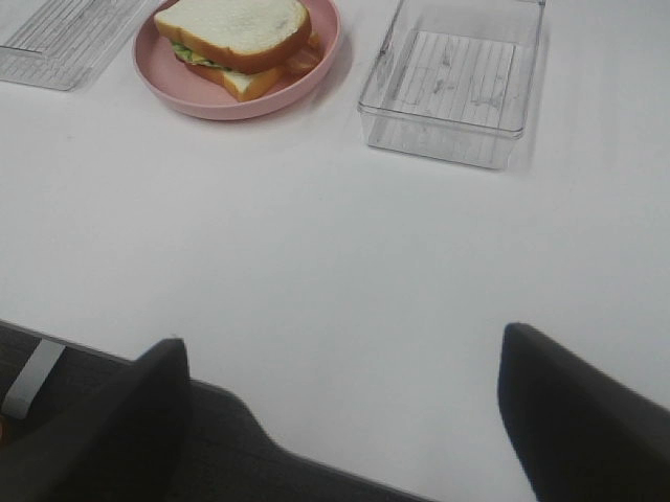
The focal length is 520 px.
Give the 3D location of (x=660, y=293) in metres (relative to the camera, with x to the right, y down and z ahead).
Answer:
(0.227, 0.043, 0.368)

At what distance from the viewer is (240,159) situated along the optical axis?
0.46 meters

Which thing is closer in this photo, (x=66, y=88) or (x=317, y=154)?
(x=317, y=154)

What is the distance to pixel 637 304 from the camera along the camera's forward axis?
0.36 meters

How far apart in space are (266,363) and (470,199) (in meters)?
0.21

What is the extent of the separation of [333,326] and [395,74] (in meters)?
0.27

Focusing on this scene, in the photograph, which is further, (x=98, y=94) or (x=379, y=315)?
(x=98, y=94)

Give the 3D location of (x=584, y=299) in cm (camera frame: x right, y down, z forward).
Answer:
(17.5, 4.7, 36.8)

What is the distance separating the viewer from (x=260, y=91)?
0.49m

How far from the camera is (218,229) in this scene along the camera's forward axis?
16.43 inches

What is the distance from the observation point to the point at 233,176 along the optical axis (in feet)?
1.47

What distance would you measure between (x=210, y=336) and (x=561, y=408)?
305mm

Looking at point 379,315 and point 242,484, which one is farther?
point 379,315

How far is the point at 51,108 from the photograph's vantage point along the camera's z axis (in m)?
0.51

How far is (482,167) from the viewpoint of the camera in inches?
17.34

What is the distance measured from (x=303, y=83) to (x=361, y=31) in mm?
121

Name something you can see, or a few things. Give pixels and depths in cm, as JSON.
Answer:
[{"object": "dark grey floor", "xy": [64, 439], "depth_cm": 7.8}]

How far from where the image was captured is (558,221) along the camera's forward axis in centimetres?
40.6
